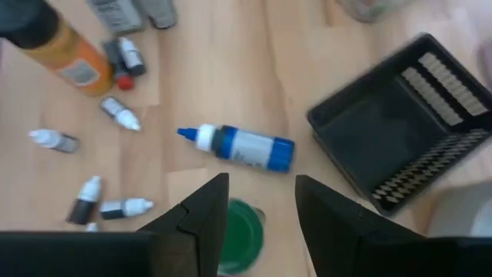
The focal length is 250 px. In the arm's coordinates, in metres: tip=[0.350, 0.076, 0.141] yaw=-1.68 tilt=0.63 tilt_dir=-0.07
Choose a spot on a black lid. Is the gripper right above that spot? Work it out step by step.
Black lid: at (28, 15)
Spot straight below the gripper: (258, 198)
Gap right in the picture: about -0.173 m
Gap up in the picture: about 0.128 m
Picture right, in the arm's axes = (cos(yaw), sin(yaw)) = (cos(-1.68), sin(-1.68)) = (-0.109, -0.994)
Picture up, in the arm's axes = (-sin(yaw), cos(yaw)) = (0.994, -0.109)
Move = gap right * picture right + gap up * picture up = -0.173 * (-0.109, -0.994) + 0.128 * (0.994, -0.109) = (0.146, 0.158) m
Goal = tip + move = (0.350, 0.076) + (0.146, 0.158) = (0.496, 0.234) m
Length of the move = sqrt(0.146^2 + 0.158^2) = 0.215 m
Lined up (within 0.02 m)? 0.215 >= 0.02, so no
